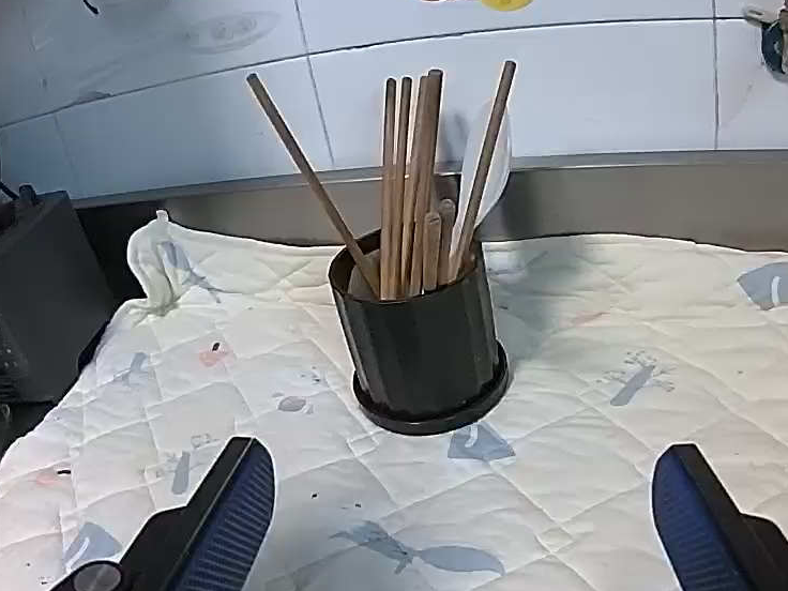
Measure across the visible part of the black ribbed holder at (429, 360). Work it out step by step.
Actual size: about 9.7 cm
Edges: (350, 351), (492, 319)
Size in pixels = sqrt((492 - 350)^2 + (351 - 319)^2) = 146 px
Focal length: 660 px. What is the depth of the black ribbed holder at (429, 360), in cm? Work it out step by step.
Distance from the camera = focal length * actual size / size in pixels = 660 * 9.7 / 146 = 43.8 cm
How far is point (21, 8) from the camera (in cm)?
54.8
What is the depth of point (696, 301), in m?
0.497
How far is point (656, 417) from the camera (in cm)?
42.0
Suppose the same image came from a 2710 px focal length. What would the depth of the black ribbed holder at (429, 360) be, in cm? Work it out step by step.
Distance from the camera = focal length * actual size / size in pixels = 2710 * 9.7 / 146 = 180.0 cm
